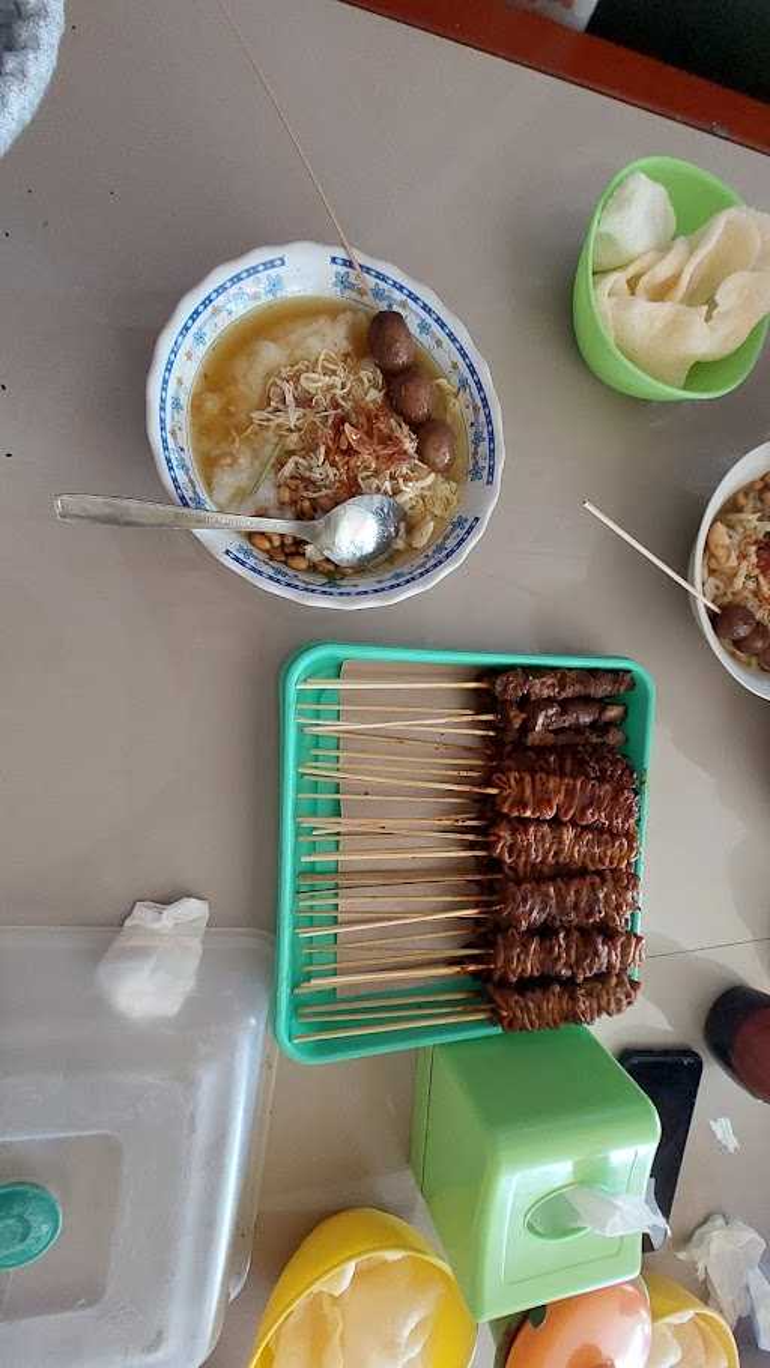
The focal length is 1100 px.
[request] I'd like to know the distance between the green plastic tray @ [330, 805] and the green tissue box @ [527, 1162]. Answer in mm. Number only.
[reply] 224
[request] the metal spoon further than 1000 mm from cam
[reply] no
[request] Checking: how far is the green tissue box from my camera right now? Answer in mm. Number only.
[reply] 592
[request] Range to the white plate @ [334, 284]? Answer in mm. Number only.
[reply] 604
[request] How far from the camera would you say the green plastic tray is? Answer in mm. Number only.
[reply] 653
